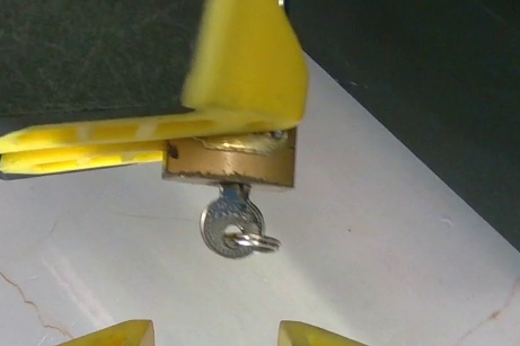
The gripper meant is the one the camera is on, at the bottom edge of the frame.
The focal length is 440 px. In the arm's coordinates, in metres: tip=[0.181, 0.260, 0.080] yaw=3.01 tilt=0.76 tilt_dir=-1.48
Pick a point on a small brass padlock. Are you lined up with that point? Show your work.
Small brass padlock: pixel (235, 163)
Where the gripper would land if it went straight down: (254, 328)
Error right in the picture ≈ 0.006 m, ignoring height (the point only appears left of the landing spot because of the viewpoint)
Error up in the picture ≈ 0.037 m
Picture right, in the arm's axes = (cos(yaw), sin(yaw)) = (cos(3.01), sin(3.01)) = (-0.991, 0.131)
Picture up, in the arm's axes = (-sin(yaw), cos(yaw)) = (-0.131, -0.991)
Move = error right × picture right + error up × picture up = 0.006 × (-0.991, 0.131) + 0.037 × (-0.131, -0.991) = (-0.011, -0.036) m
New position = tip + move = (0.181, 0.260) + (-0.011, -0.036) = (0.170, 0.224) m
Length of the move = √((-0.011)² + (-0.036)²) = 0.038 m
Lined up (within 0.02 m)? 0.038 ≥ 0.02, so no
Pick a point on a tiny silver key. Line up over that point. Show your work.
Tiny silver key: pixel (228, 222)
Where the gripper would land if it went straight down: (254, 328)
Error right in the picture ≈ 0.003 m
Error up in the picture ≈ 0.027 m
Picture right, in the arm's axes = (cos(yaw), sin(yaw)) = (cos(3.01), sin(3.01)) = (-0.991, 0.131)
Picture up, in the arm's axes = (-sin(yaw), cos(yaw)) = (-0.131, -0.991)
Move = error right × picture right + error up × picture up = 0.003 × (-0.991, 0.131) + 0.027 × (-0.131, -0.991) = (-0.007, -0.026) m
New position = tip + move = (0.181, 0.260) + (-0.007, -0.026) = (0.174, 0.234) m
Length of the move = √((-0.007)² + (-0.026)²) = 0.027 m
Lined up before the move (within 0.02 m)? 0.027 ≥ 0.02, so no
